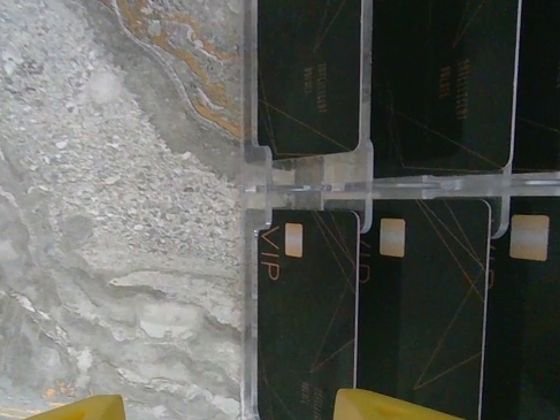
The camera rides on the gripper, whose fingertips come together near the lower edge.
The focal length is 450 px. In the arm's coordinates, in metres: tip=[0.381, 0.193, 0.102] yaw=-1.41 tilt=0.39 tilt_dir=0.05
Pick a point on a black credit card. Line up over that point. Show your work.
Black credit card: at (307, 249)
Spot straight below the gripper: (219, 321)
Error right in the picture ≈ 0.028 m
Error up in the picture ≈ 0.031 m
Picture right, in the arm's axes = (cos(yaw), sin(yaw)) = (cos(-1.41), sin(-1.41)) = (0.160, -0.987)
Picture up, in the arm's axes = (-sin(yaw), cos(yaw)) = (0.987, 0.160)
Move = error right × picture right + error up × picture up = 0.028 × (0.160, -0.987) + 0.031 × (0.987, 0.160) = (0.035, -0.023) m
New position = tip + move = (0.381, 0.193) + (0.035, -0.023) = (0.416, 0.170) m
Length of the move = √(0.035² + (-0.023)²) = 0.042 m
Lined up before the move (within 0.02 m)? 0.042 ≥ 0.02, so no
